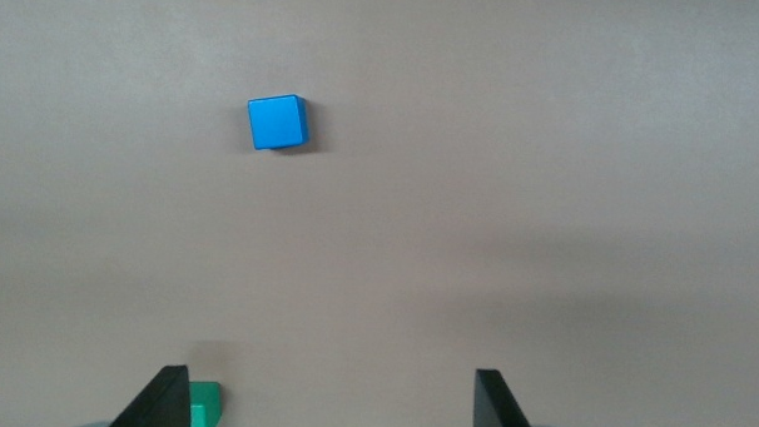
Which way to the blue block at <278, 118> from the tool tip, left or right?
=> Hmm, left.
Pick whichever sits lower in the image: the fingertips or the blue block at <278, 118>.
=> In the image, the fingertips appear lower than the blue block at <278, 118>.
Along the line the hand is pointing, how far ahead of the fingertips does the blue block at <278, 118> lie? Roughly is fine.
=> About 33 centimeters.
